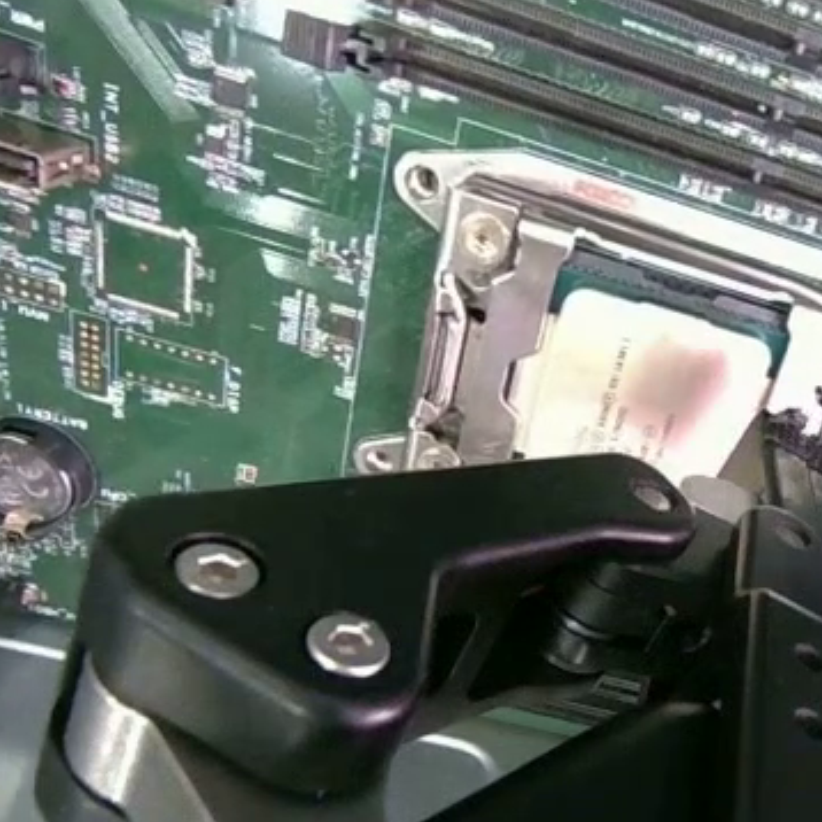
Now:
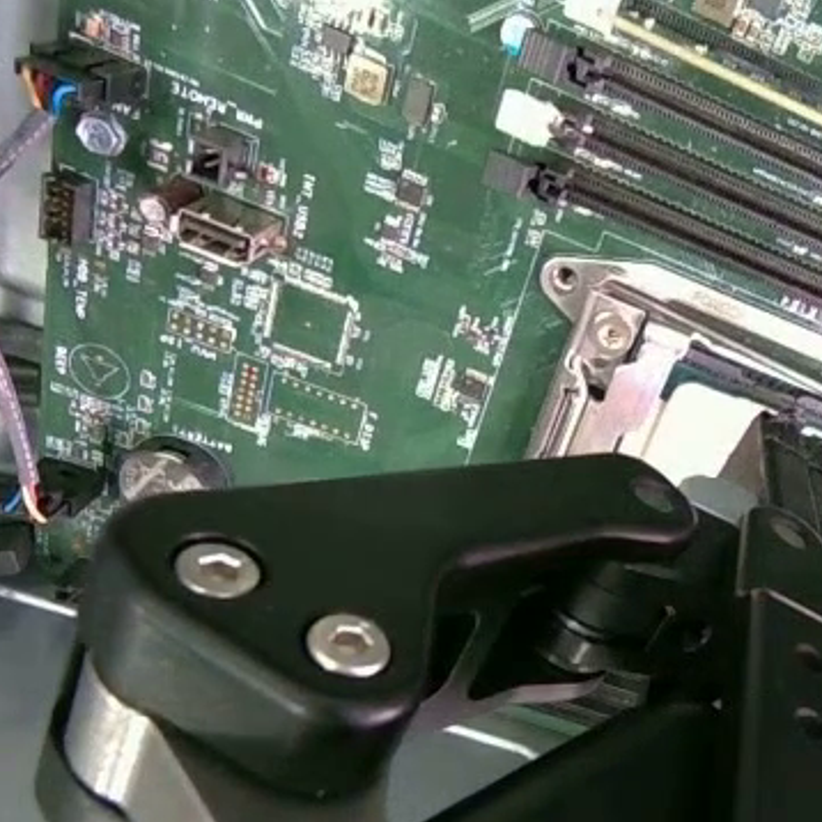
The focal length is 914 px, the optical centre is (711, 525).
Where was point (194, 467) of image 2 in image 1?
[41, 448]
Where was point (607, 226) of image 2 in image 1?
[462, 110]
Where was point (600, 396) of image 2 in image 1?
[481, 317]
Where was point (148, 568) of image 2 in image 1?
on the gripper
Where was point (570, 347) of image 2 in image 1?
[439, 262]
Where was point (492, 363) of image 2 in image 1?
[359, 294]
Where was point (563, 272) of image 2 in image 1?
[421, 174]
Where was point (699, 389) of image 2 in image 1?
[593, 297]
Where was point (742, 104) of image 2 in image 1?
out of view
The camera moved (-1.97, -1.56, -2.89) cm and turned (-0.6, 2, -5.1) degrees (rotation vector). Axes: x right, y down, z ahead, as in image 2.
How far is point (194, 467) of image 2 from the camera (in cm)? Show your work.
Same point in image 1: (41, 448)
Lens distortion: too large to triangulate
Estimated depth ≈ 19.7 cm
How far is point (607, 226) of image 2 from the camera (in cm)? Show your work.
Same point in image 1: (462, 110)
Lens distortion: small
Without the rotation = (462, 110) rotated by (0.6, -2, 5.1) degrees = (465, 72)
Parallax in y = 72 - 226 = -154 px
Pixels from centre = 72 - 525 = -453 px
Depth = (focal length × move down - pixels from centre × move ahead) / parallax = (914 × (-1.56) - (-453) × (-2.89)) / (-154) = (-1425.84 - 1309.17) / (-154) = -2735.01 / (-154) = 17.8 cm
